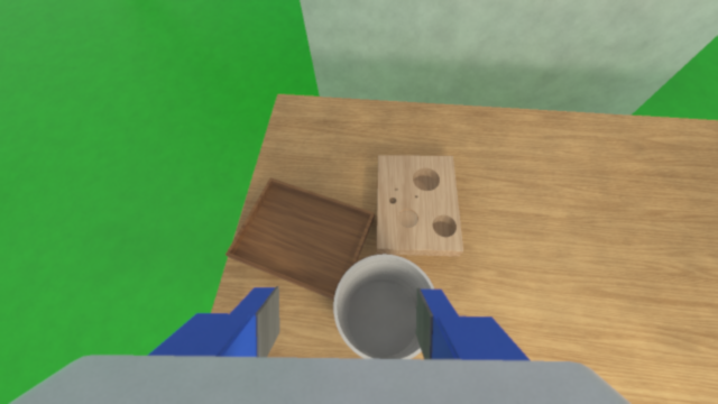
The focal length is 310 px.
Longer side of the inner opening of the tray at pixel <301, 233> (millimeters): 174
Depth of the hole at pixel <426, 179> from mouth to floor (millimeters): 23
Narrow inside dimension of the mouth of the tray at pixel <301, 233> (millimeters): 131
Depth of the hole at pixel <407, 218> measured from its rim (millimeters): 5
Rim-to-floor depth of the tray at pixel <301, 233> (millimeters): 14
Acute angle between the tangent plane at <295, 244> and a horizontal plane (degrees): 0
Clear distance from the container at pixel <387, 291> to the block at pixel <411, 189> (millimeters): 38
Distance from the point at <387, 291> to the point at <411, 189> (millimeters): 159
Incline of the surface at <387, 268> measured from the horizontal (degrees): 89
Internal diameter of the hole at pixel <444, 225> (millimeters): 35
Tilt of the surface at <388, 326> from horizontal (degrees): 0
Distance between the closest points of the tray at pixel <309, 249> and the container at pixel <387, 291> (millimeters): 10
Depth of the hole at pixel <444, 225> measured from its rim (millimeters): 25
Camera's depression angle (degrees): 64
